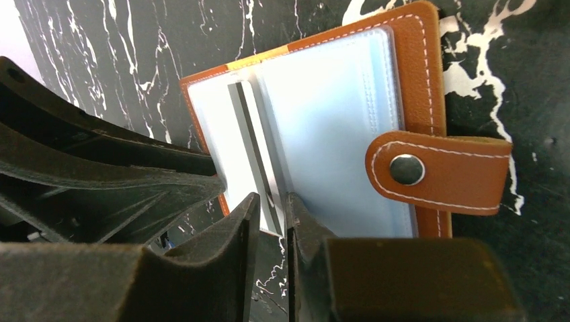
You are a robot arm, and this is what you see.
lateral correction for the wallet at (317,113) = right
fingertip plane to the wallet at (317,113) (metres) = 0.008
